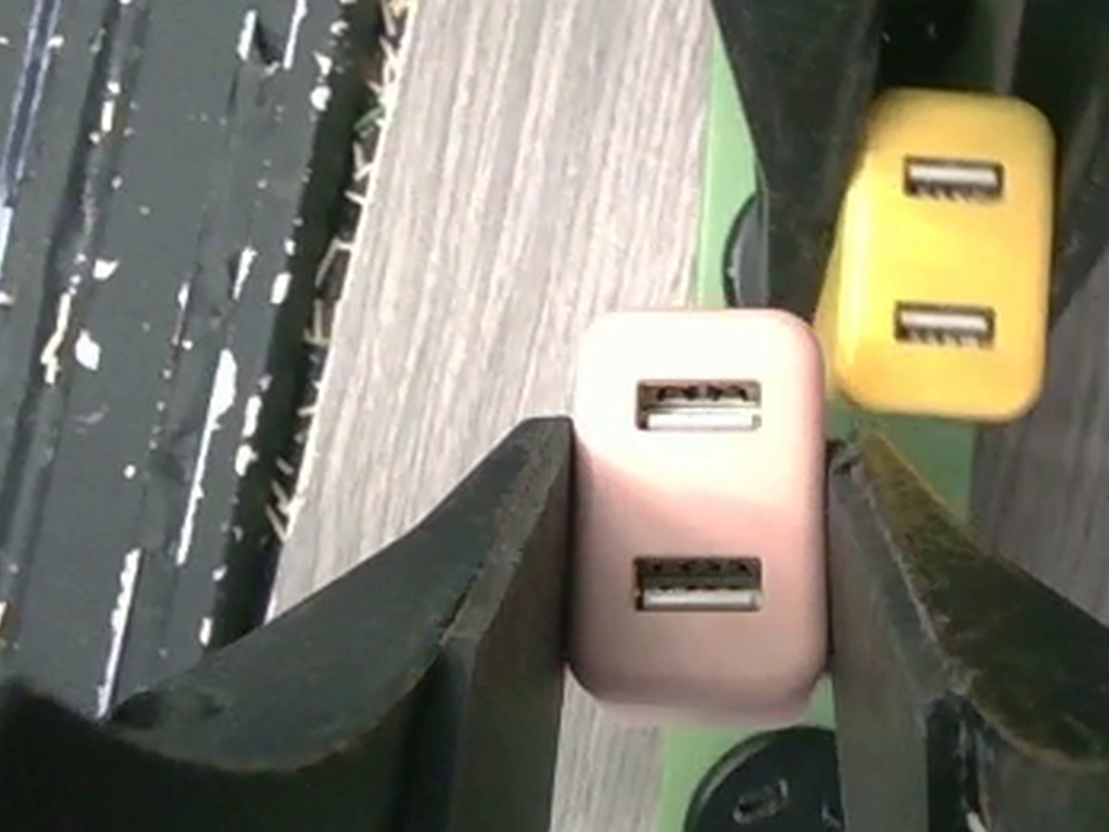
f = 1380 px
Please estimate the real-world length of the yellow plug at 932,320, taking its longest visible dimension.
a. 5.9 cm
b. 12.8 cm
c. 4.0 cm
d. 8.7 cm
c
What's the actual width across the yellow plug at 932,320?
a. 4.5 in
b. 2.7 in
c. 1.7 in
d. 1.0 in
d
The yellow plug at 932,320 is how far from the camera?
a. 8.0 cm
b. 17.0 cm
b
